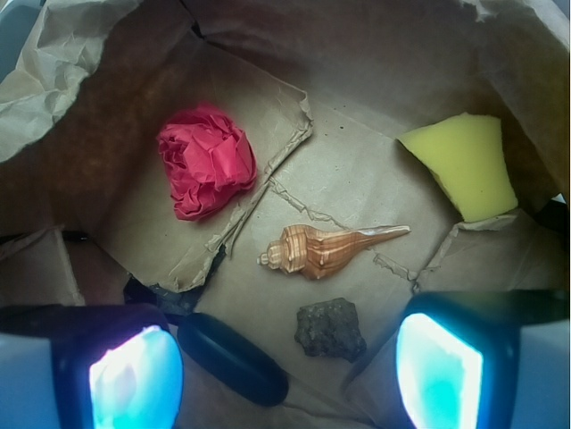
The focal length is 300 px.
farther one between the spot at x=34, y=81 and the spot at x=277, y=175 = spot at x=277, y=175
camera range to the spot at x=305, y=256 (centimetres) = 15
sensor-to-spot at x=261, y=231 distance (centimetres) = 18
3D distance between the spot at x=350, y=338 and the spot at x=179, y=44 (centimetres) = 19
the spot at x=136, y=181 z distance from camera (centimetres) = 19
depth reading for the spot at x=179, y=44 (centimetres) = 18
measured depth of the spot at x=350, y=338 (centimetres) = 14
